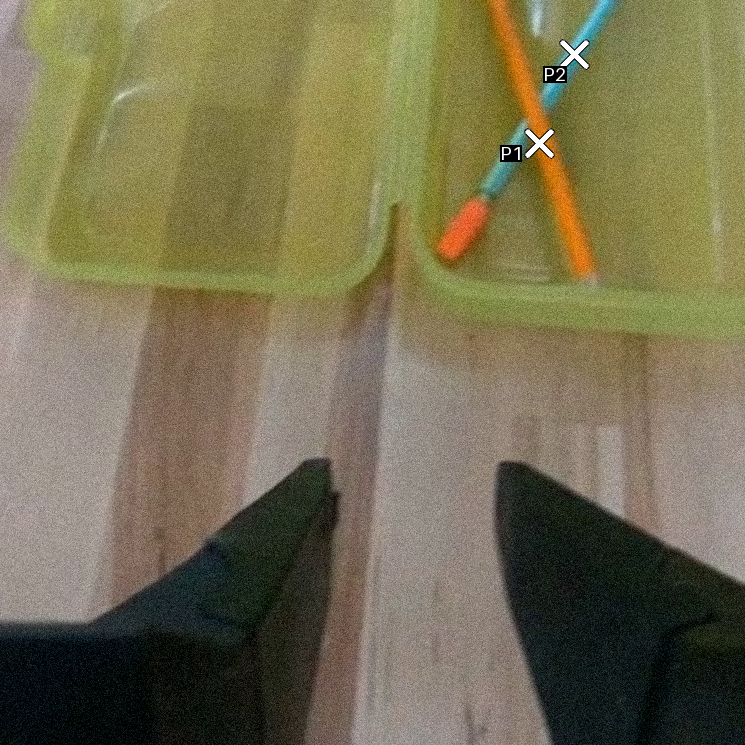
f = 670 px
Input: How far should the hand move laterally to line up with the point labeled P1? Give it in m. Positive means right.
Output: +0.058
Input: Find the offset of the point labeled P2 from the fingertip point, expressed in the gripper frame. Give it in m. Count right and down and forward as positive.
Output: (+0.076, -0.087, +0.211)
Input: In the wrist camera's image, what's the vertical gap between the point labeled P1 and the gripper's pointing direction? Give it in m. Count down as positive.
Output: -0.052
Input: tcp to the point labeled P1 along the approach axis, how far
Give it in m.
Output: 0.183
